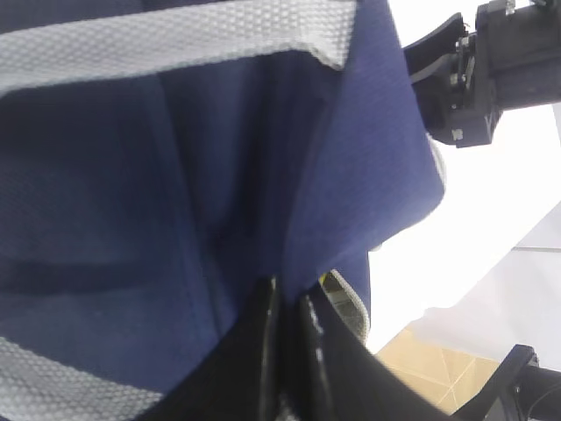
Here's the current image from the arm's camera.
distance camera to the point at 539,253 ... 105 cm
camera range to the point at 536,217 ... 67 cm
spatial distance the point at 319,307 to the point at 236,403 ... 4 cm
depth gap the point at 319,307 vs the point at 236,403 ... 3 cm
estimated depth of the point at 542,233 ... 103 cm
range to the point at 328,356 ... 8 cm
